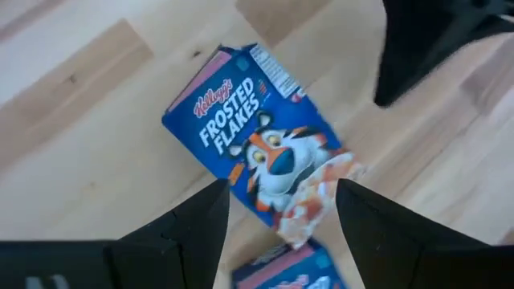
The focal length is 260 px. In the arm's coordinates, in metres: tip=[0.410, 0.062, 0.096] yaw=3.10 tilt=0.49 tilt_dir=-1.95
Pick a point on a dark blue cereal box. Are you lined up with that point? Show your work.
Dark blue cereal box: at (243, 117)
Going straight down, the gripper lands at: (263, 183)
Gap right in the image ≈ -0.014 m
Gap up in the image ≈ 0.038 m
Image right, in the arm's axes = (cos(yaw), sin(yaw)) = (cos(3.10), sin(3.10)) = (-0.999, 0.042)
Image up, in the arm's axes = (-sin(yaw), cos(yaw)) = (-0.042, -0.999)
Move = gap right * image right + gap up * image up = -0.014 * (-0.999, 0.042) + 0.038 * (-0.042, -0.999) = (0.012, -0.039) m
Target = tip + move = (0.410, 0.062) + (0.012, -0.039) = (0.422, 0.023) m
Distance to move = sqrt(0.012^2 + (-0.039)^2) = 0.041 m
Lined up (within 0.02 m)? 0.041 >= 0.02, so no
